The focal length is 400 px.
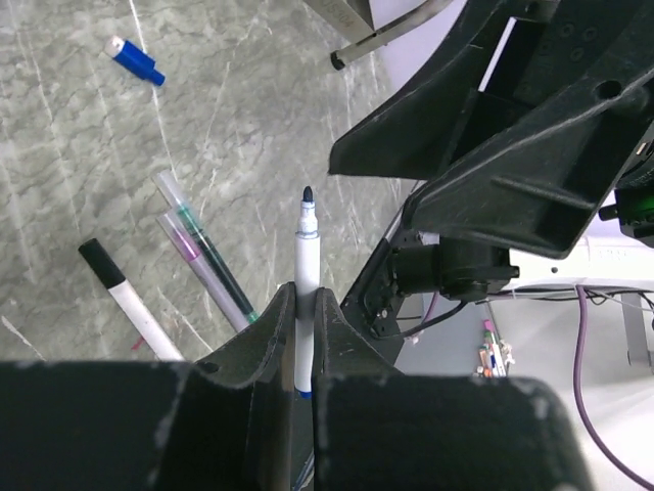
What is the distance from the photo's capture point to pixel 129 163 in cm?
26.9

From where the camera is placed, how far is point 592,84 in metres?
0.135

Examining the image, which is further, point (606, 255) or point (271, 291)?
point (606, 255)

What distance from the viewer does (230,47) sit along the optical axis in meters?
0.361

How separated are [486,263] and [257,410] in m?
0.432

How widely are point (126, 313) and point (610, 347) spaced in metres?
1.025

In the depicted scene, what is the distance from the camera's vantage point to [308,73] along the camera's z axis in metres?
0.455

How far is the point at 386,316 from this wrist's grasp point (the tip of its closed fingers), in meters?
0.362

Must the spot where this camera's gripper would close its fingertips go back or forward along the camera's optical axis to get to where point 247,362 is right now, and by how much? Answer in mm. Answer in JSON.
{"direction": "back", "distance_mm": 71}

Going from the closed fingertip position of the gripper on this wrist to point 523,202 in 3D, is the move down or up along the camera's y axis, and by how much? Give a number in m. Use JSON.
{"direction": "up", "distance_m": 0.036}

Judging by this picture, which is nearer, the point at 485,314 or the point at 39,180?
the point at 39,180

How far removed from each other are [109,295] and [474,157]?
0.737ft

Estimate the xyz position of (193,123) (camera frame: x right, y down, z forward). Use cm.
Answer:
(-10.5, -9.9, 31.7)

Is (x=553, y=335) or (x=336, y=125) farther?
(x=553, y=335)

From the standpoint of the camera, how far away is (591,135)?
150 millimetres

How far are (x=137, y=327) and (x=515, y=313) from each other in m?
0.914

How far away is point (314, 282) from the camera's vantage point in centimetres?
13.9

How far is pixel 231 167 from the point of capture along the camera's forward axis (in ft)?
1.124

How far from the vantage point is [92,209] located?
0.246 m

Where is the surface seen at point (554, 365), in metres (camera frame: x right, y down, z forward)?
(0.572, 0.294, 0.991)

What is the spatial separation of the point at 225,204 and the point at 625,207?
28.8 centimetres

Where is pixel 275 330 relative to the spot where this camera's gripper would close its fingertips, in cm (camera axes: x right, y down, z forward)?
(-0.6, 0.3, -5.1)

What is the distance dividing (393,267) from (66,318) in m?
0.376

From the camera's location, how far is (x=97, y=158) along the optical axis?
0.828 feet

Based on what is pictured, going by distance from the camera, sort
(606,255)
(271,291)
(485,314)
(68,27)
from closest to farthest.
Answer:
(68,27), (271,291), (606,255), (485,314)

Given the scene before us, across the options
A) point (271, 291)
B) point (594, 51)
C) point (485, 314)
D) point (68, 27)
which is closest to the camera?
point (594, 51)

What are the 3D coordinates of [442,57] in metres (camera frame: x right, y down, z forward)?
(0.053, -0.085, 0.179)
